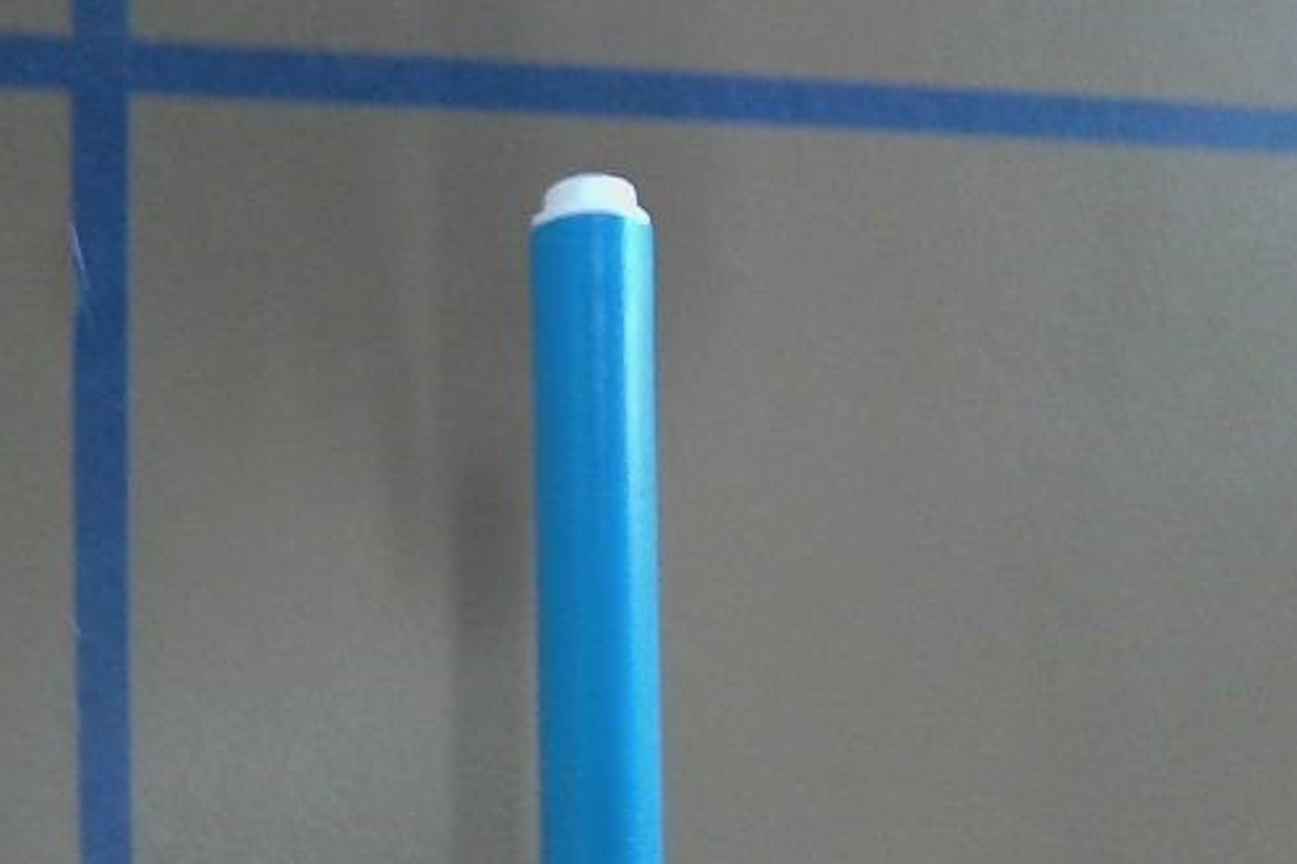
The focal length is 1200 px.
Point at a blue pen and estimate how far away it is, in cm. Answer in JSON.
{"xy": [601, 609], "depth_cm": 14.5}
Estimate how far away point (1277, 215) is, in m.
0.28
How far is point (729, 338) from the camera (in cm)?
25.3
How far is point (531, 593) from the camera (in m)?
0.25
